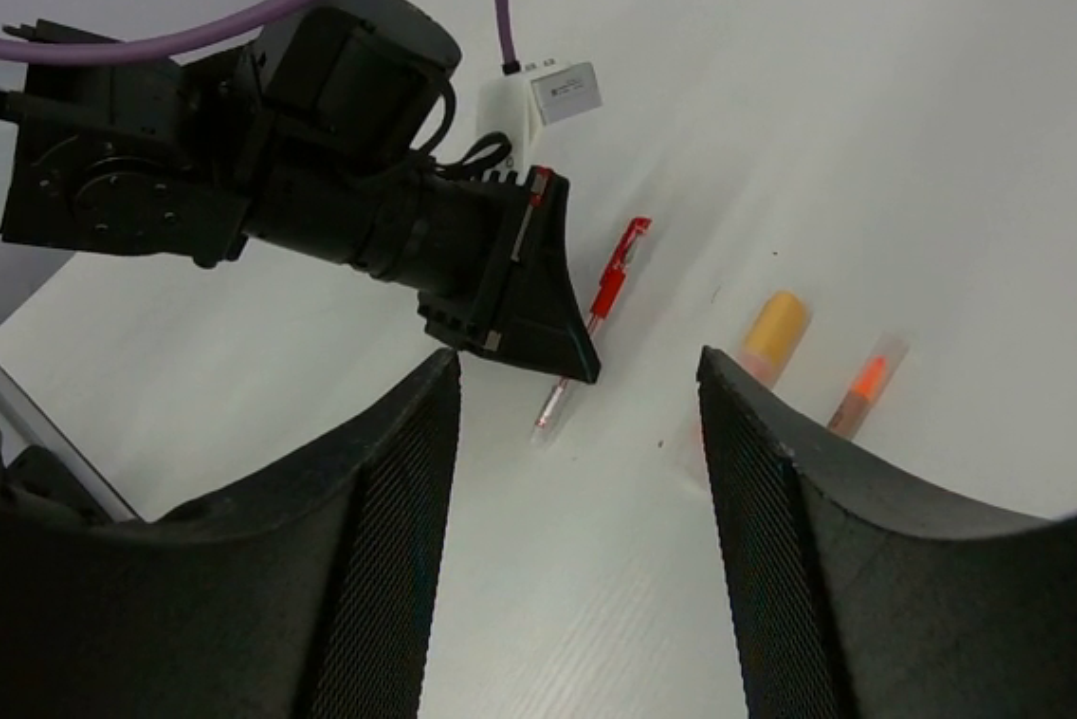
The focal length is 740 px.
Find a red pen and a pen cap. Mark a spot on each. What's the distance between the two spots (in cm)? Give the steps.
Red pen: pixel (613, 277), depth ≈ 43.7 cm
Pen cap: pixel (772, 338), depth ≈ 40.0 cm
Gap in the image plane ≈ 9.1 cm
Depth gap = 43.7 - 40.0 = 3.7 cm
Total distance = √(gap in the image plane² + depth gap²) = √(9.1² + 3.7²) = 9.8 cm
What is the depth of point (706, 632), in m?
0.345
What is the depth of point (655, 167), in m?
0.515
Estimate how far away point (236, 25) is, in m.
0.264
